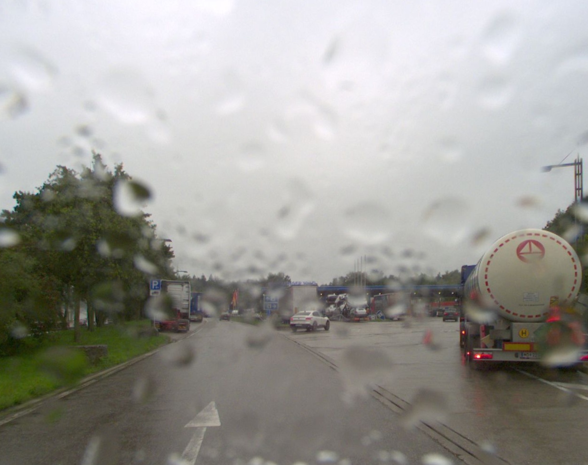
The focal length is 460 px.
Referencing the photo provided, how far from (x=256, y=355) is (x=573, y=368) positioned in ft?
32.9

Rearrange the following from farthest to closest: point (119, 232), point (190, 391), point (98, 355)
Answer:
1. point (119, 232)
2. point (98, 355)
3. point (190, 391)

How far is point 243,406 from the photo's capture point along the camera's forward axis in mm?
7073

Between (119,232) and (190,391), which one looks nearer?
(190,391)

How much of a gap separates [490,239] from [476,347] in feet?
7.96

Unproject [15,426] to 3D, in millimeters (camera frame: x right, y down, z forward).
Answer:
(-3641, 2501, 5688)

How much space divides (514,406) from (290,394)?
3.69m

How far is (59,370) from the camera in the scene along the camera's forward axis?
11.2 metres

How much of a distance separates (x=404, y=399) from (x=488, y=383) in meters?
3.06

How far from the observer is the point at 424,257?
10.7 metres

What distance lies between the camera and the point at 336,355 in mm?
15146

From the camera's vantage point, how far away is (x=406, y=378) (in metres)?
9.92

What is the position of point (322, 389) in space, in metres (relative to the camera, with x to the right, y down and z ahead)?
(0.55, 3.02, 8.65)

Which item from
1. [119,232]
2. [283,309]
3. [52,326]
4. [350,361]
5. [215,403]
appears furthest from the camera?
[283,309]

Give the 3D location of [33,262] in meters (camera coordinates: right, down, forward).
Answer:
(-8.24, 0.97, 14.58)

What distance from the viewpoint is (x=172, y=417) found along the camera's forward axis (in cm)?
643

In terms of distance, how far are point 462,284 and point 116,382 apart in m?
8.10

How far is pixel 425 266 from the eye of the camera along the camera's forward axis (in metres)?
10.6

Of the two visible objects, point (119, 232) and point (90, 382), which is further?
point (119, 232)

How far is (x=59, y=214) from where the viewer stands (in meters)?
19.8

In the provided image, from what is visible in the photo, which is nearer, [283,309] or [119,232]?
[119,232]

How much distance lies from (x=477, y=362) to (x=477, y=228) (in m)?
2.84

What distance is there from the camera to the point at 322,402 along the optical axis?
7276 mm
